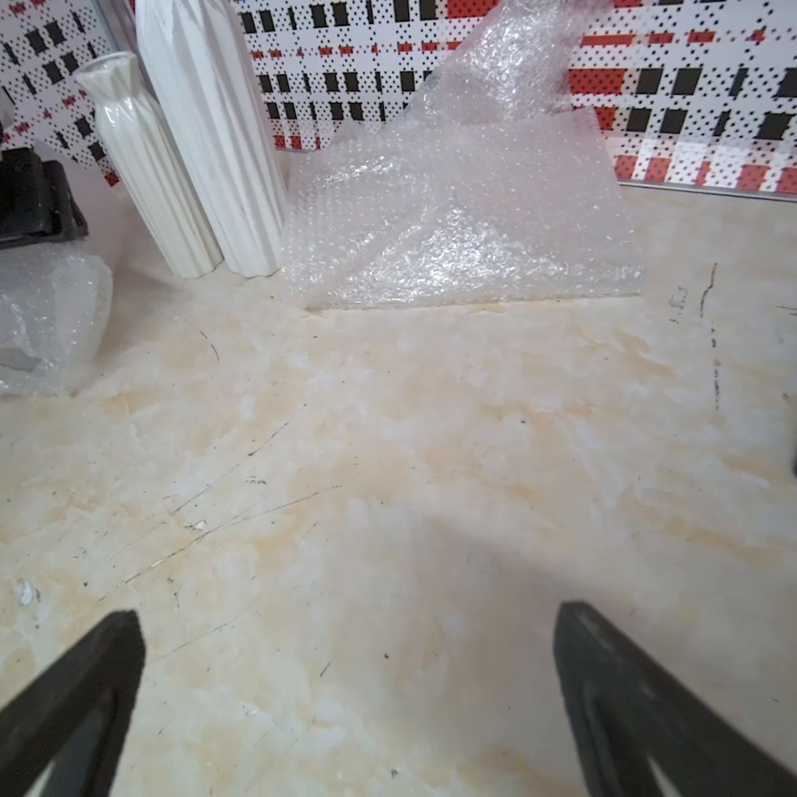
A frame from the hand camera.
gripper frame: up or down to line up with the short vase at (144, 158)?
Up.
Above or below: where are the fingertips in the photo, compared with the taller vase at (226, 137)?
Below.
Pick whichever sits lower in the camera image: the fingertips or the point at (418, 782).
The point at (418, 782).
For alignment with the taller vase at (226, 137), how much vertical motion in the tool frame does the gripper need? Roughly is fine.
Up: 10 centimeters.
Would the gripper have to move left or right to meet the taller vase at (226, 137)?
Left.
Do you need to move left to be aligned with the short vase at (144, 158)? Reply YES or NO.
YES.
